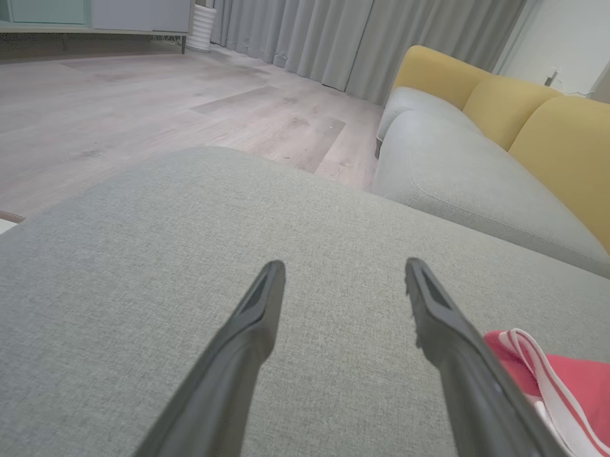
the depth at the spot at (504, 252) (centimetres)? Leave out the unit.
41.2
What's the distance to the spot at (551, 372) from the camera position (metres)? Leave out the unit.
0.200
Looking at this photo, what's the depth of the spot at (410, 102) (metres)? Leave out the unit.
1.837
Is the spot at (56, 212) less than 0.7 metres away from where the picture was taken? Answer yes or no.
Yes
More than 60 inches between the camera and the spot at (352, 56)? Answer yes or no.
Yes
